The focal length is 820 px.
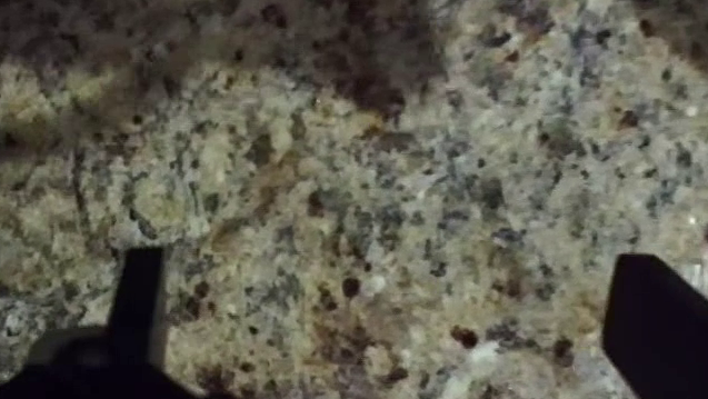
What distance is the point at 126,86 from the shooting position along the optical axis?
0.263 meters

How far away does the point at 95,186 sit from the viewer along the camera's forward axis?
10.50 inches

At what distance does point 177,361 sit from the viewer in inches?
10.48

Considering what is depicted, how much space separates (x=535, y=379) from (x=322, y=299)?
6.7 cm

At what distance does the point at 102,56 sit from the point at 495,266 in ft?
0.469

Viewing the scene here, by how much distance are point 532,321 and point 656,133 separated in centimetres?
6.4

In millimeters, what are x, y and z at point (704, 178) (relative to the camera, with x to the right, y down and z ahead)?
(97, -6, 244)

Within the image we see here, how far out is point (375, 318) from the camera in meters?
0.259

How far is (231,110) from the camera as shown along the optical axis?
0.260m

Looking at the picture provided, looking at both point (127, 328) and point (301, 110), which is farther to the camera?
point (301, 110)

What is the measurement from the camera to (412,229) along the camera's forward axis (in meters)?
0.256

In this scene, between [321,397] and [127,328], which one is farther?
[321,397]

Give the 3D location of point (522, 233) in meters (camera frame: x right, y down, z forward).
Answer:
(0.049, 0.010, 0.252)

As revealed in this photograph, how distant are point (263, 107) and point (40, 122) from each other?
7.9 centimetres

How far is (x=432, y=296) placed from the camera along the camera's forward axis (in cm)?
25.6

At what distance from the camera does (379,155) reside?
0.838ft

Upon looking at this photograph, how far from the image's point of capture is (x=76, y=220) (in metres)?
0.268

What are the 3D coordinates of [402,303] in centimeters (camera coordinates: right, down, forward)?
(1.4, 3.2, 25.7)

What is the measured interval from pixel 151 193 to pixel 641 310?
161 millimetres

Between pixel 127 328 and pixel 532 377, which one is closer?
pixel 127 328

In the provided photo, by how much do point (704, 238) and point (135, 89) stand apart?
177 mm
